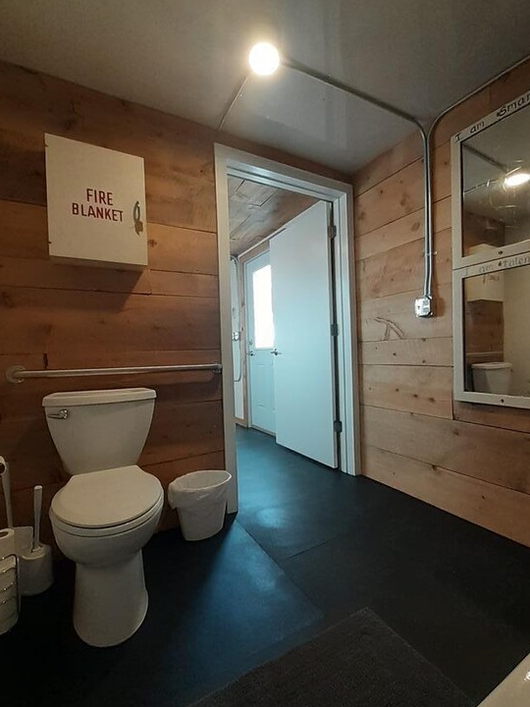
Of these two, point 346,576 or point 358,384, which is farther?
point 358,384

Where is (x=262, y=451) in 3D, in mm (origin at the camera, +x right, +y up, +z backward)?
(-15, -956, -3184)

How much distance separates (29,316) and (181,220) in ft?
2.92

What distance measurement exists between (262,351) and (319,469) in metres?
1.76

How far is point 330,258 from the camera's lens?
2.51 meters

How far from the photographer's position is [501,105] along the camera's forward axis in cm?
156

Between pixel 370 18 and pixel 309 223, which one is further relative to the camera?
pixel 309 223

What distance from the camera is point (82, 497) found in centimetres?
119

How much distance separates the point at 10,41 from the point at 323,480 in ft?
9.23

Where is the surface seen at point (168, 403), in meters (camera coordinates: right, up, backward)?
(-0.52, -0.27, -1.81)

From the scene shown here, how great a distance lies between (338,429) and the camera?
2.51 metres

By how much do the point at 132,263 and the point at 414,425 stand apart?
71.8 inches

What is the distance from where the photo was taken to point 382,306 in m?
2.22

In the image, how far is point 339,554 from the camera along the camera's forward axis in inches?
59.2

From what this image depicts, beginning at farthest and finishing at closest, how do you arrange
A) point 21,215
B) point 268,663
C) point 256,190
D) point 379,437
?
point 256,190
point 379,437
point 21,215
point 268,663

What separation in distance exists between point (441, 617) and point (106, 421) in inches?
58.2

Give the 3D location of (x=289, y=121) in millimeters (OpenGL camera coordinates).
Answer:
(141, 1299, -1880)

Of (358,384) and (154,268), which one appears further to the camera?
(358,384)

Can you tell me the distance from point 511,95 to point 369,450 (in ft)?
6.87

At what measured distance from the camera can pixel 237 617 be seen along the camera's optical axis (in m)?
1.17

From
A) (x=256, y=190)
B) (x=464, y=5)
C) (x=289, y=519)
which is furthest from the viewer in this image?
(x=256, y=190)

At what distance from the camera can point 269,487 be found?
231 centimetres

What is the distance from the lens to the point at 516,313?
1525 mm
